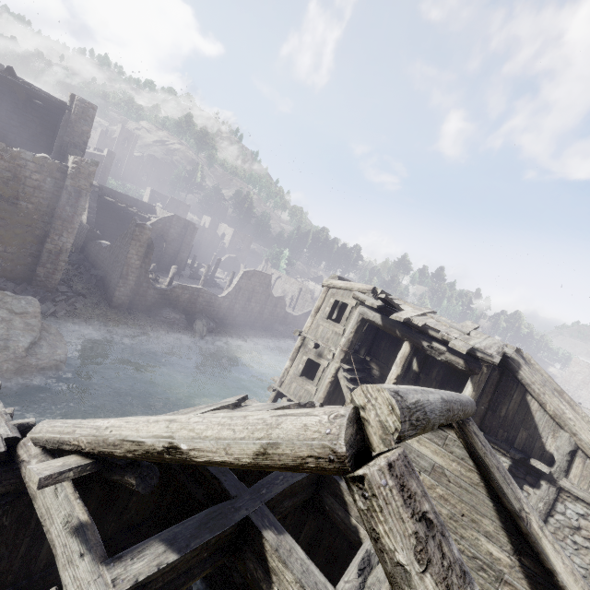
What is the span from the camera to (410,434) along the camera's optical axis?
7.29ft

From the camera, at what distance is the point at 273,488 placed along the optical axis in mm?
5301

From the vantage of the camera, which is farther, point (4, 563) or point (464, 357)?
point (464, 357)

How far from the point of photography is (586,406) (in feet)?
183

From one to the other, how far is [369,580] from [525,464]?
820cm

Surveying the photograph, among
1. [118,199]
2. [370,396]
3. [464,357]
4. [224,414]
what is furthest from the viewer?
[118,199]

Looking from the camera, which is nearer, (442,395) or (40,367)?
(442,395)

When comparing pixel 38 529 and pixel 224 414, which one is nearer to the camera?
pixel 224 414

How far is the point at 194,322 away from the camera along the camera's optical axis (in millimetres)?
28422

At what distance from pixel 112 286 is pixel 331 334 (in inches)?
778

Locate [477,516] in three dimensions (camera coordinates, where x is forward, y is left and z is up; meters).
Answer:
(5.18, -3.20, -3.90)

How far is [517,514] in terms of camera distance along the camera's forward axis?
481cm

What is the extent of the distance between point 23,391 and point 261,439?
16.7m

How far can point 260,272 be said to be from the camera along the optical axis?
34375 millimetres

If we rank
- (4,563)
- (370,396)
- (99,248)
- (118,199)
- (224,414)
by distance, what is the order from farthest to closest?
(118,199) → (99,248) → (4,563) → (224,414) → (370,396)

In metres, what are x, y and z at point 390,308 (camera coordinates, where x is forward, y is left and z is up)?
(10.77, -3.48, -0.49)

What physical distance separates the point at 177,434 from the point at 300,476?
4.17 meters

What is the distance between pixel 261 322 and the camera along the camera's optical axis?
37781mm

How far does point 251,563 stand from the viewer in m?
4.41

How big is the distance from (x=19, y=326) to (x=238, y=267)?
144 feet

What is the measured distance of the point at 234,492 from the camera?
4887 millimetres

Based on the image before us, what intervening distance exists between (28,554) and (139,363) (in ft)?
52.1

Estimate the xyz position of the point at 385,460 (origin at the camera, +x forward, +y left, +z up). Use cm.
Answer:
(179, -55, -100)
